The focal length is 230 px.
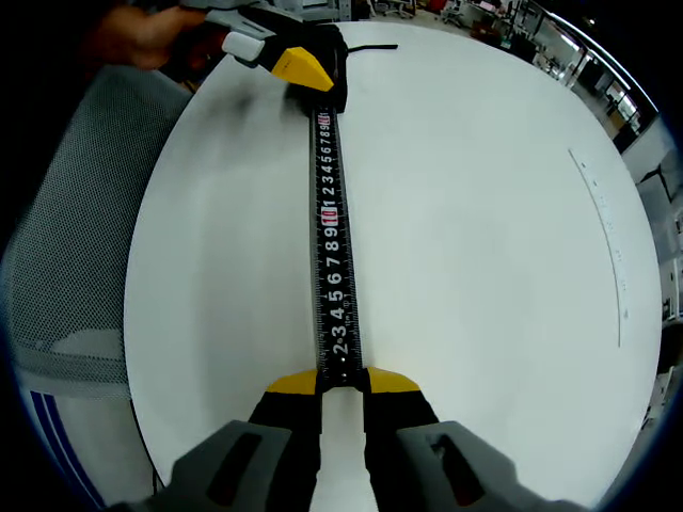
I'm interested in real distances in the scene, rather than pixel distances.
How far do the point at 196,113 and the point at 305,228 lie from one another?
25.2cm

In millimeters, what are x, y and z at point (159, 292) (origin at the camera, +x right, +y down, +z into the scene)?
(-155, 24, 140)

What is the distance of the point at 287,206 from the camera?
6.07 inches

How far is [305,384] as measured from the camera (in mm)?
89

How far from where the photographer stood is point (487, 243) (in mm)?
142

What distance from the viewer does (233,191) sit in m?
0.160

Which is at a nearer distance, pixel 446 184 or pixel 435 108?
pixel 446 184

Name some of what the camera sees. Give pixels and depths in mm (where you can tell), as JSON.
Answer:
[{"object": "numbered blade", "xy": [332, 268], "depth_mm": 124}, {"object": "case", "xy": [321, 64]}]

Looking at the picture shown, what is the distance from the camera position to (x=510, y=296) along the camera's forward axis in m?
0.132

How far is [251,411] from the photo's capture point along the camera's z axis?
118 mm

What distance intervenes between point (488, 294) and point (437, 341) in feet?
0.165

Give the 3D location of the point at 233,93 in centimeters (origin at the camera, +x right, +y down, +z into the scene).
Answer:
(-14.7, -22.6, 20.6)

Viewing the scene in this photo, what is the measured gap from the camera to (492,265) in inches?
5.44

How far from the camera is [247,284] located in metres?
0.140

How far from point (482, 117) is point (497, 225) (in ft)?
0.479

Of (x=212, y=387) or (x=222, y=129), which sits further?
(x=222, y=129)

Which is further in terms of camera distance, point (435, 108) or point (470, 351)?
point (435, 108)

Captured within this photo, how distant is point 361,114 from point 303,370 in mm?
216
